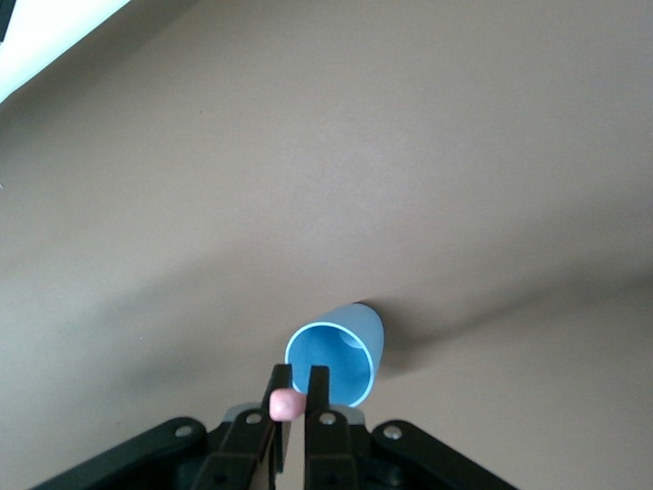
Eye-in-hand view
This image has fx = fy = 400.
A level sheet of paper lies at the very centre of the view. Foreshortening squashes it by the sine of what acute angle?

Roughly 69°

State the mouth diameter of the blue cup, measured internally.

Roughly 2.8 in

